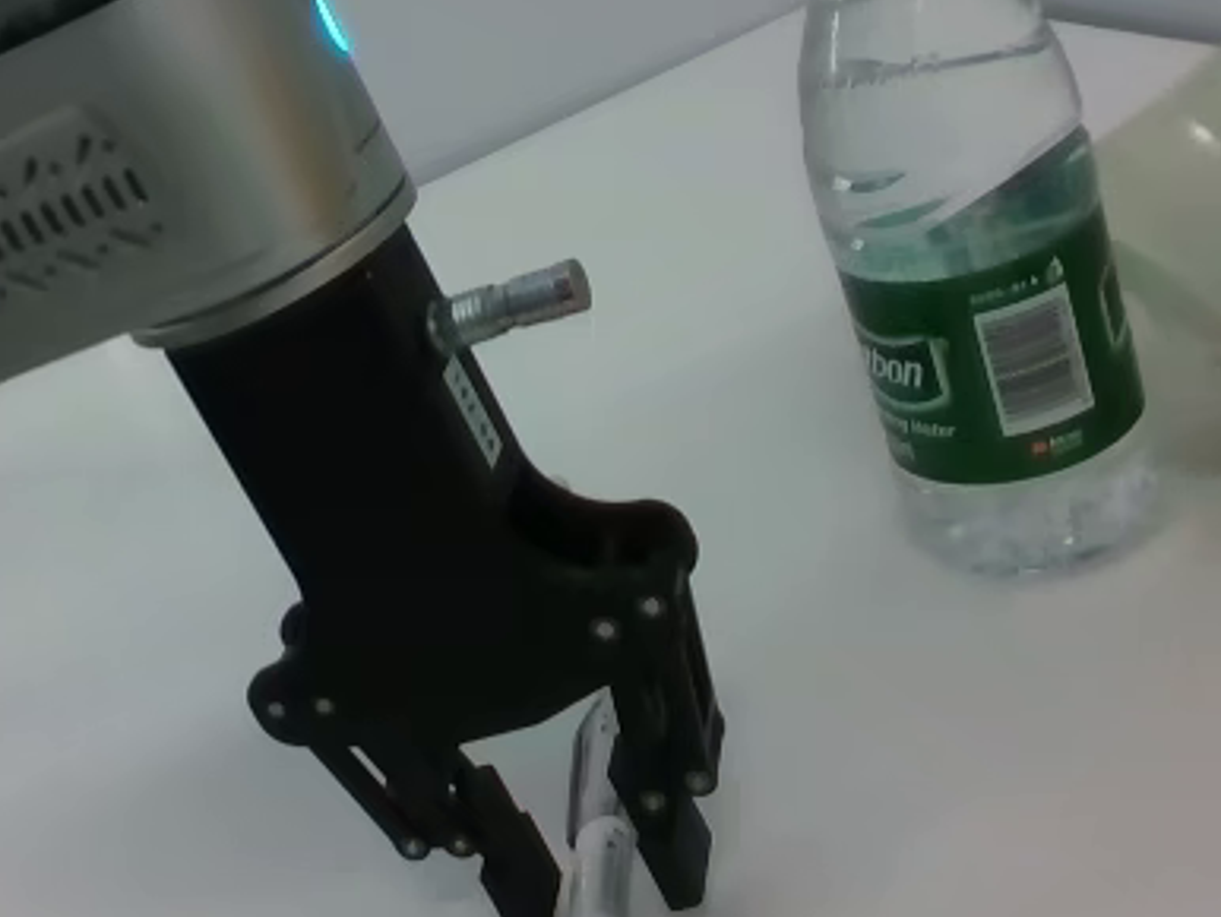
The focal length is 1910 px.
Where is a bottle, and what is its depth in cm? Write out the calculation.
Location: (966, 238)
Edges: (820, 224), (1094, 146)
Size in the image = √((1094 - 820)² + (224 - 146)²) = 285 px
Real size ≈ 5.9 cm
Depth = focal length · real size / size in the image = 1910 · 5.9 / 285 = 39.5 cm
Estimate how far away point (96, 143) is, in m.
0.272
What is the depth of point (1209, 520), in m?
0.448
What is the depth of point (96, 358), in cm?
84.1
